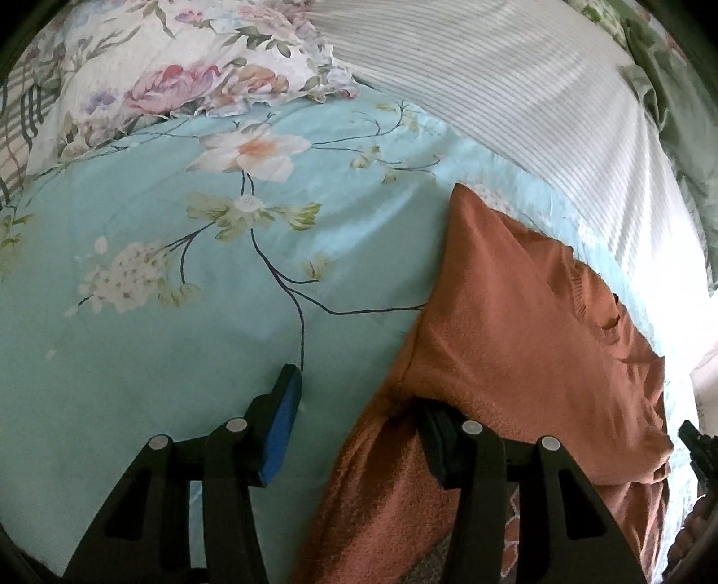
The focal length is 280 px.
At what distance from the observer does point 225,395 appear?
100mm

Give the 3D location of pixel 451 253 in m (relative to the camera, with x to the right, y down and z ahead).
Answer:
(0.065, -0.032, 0.174)

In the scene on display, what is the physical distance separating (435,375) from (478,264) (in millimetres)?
92

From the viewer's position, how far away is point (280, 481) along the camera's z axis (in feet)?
0.288

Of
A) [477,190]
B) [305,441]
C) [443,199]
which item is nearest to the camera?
[305,441]

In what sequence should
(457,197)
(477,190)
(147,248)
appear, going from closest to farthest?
(147,248)
(457,197)
(477,190)

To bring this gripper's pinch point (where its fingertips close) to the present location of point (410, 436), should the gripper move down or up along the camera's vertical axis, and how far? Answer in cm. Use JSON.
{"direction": "down", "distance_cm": 2.1}

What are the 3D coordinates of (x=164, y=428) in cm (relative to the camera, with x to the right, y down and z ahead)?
(-7.4, 4.9, 8.2)

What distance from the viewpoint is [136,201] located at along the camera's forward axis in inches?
5.26

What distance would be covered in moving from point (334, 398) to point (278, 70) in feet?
1.194

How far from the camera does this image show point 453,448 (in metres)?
0.073

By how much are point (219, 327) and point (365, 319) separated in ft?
0.238

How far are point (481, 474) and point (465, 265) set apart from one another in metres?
0.134

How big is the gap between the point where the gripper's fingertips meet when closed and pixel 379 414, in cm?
2.9

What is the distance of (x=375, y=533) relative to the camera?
8.0cm

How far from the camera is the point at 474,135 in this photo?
1.144 feet

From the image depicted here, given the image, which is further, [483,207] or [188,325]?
[483,207]

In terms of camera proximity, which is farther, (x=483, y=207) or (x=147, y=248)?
(x=483, y=207)

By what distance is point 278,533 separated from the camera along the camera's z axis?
75 millimetres

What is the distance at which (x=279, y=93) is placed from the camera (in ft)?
0.862

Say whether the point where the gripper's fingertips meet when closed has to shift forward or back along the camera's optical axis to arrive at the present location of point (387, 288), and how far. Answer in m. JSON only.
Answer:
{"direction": "forward", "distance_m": 0.031}

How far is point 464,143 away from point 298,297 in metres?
0.343

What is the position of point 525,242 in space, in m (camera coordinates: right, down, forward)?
(0.171, -0.060, 0.234)

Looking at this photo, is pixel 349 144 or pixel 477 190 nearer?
pixel 349 144

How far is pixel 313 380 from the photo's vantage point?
117mm

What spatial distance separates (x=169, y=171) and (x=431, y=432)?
0.230 meters

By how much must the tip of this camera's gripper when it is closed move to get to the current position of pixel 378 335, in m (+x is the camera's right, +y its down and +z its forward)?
(0.013, -0.018, 0.011)
